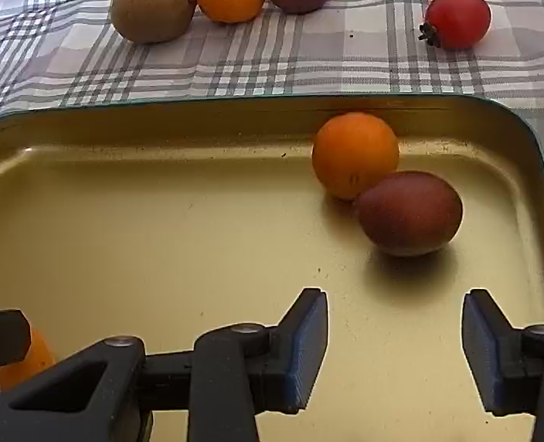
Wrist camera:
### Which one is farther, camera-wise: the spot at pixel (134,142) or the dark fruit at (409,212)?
the spot at pixel (134,142)

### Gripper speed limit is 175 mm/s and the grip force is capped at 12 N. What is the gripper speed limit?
The gripper speed limit is 175 mm/s.

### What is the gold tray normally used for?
It is normally used for holding or carrying things such as food.

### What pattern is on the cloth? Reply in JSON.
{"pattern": "plaid"}

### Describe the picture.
Black gripper fingers are over a gold-coloured tray holding orange and dark reddish-brown fruit-like objects, with more fruit-like objects on a checked cloth behind it.

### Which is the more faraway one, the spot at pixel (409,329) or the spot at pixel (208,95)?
the spot at pixel (208,95)

